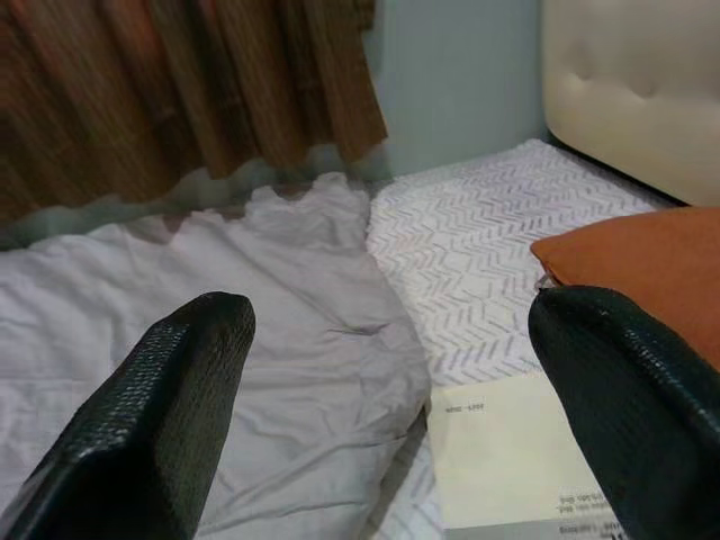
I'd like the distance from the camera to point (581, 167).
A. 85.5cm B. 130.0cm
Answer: A
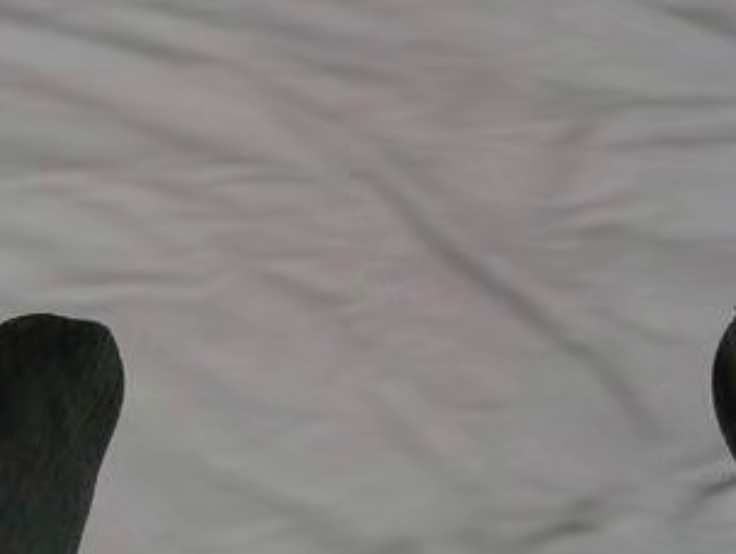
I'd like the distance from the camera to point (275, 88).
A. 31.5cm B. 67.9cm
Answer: B
